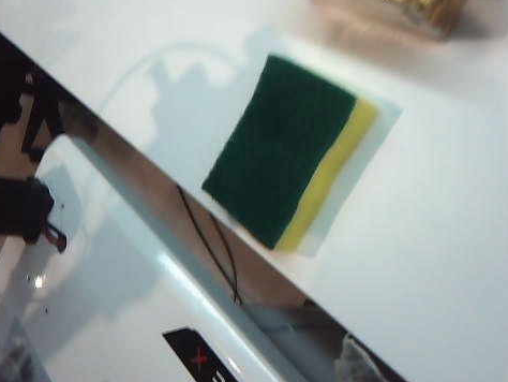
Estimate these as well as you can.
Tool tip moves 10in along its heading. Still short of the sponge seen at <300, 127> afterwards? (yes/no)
No.
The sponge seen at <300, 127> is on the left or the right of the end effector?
Right.
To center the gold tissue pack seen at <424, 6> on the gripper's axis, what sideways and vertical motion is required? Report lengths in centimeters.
Right by 9.2cm, then up by 2.4cm.
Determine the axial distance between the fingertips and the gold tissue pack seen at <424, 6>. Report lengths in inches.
6.5in.
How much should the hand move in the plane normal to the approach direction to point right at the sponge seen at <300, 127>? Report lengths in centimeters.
Right by 4.3cm, then down by 4.9cm.
